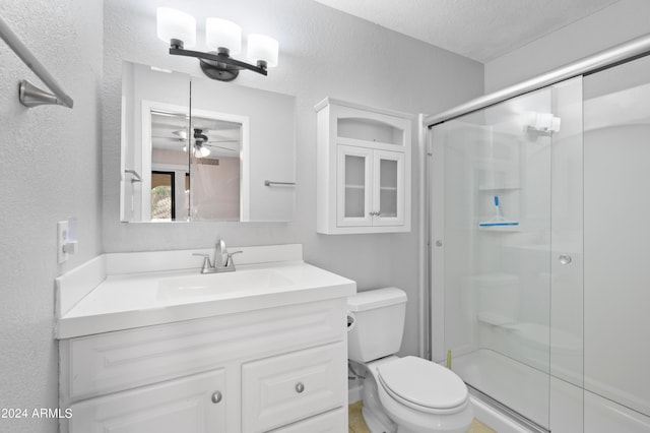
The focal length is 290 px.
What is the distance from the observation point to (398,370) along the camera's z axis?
4.63 feet

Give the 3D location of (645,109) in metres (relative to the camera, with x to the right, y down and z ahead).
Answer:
(1.74, -0.58, 1.58)

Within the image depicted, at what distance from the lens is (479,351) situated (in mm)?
1810

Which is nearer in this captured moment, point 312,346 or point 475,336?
point 312,346

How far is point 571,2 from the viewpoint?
1.73 metres

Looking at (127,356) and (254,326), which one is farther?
(254,326)

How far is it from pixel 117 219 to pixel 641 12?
292 centimetres

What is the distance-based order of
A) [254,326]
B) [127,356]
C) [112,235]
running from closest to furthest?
[127,356]
[254,326]
[112,235]

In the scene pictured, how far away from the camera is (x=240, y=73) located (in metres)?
1.48

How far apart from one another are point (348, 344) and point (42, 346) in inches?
47.7

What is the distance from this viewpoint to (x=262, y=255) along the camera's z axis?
1.51 metres

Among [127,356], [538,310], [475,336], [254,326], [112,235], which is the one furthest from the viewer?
[475,336]

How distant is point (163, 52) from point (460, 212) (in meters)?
1.88

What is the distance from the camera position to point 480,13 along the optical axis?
1.82 metres

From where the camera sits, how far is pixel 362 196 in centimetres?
169

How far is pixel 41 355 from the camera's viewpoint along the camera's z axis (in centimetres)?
67

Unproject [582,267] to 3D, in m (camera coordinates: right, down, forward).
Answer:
(1.20, 0.24, 1.36)

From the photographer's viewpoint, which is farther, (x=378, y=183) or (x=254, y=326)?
(x=378, y=183)

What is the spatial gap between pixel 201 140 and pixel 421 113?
1.54 m

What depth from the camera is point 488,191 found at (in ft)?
5.82

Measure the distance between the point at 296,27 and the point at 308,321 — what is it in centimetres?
154

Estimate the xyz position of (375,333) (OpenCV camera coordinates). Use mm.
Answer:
(271, 633, 1573)

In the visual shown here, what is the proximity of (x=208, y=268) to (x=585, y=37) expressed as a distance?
8.68ft
